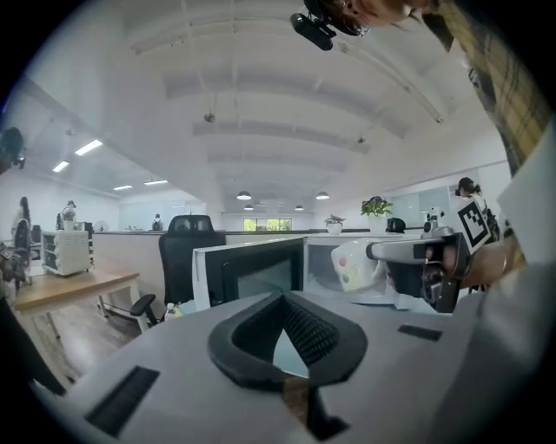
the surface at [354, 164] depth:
14.2 feet
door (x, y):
[253, 276]
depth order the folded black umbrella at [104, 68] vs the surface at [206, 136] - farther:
Can't see any folded black umbrella
